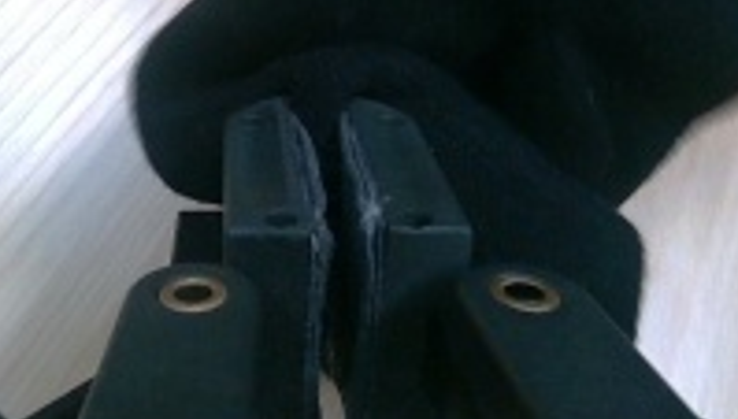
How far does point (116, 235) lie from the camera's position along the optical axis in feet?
0.516

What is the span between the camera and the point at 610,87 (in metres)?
0.125

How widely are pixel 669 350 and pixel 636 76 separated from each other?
0.079 metres

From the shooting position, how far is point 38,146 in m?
0.160

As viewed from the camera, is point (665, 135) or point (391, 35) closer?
point (391, 35)

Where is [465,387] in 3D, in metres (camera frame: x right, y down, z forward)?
(0.008, 0.016, 0.076)

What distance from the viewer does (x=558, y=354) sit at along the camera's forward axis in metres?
0.069

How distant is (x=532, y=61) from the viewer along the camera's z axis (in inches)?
4.69

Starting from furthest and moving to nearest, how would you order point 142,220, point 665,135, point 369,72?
point 142,220
point 665,135
point 369,72

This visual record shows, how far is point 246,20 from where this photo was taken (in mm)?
103

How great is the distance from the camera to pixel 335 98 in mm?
102

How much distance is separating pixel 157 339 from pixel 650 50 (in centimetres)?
8.9

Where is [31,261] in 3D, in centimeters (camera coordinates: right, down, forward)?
(-6.5, 1.0, 15.0)

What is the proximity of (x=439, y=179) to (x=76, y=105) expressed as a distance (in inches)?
4.28

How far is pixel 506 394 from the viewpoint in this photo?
0.066m

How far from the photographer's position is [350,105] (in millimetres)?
100

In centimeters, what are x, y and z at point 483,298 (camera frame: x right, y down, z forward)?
(1.0, 0.8, 7.5)

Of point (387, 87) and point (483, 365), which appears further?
point (387, 87)

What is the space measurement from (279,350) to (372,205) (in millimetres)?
17

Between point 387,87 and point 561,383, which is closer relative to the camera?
point 561,383

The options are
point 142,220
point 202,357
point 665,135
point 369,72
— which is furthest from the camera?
point 142,220

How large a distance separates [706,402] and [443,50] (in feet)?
0.349
